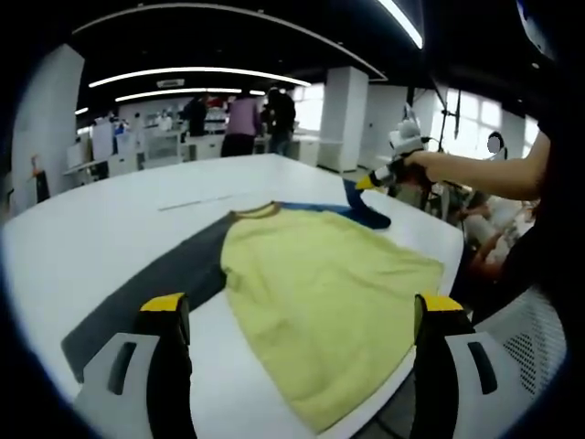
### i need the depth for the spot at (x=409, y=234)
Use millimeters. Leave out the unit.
442

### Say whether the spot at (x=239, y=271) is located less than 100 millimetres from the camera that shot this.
Nope

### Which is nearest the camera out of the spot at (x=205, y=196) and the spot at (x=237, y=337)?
spot at (x=237, y=337)

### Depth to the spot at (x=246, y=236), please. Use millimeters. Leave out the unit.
356

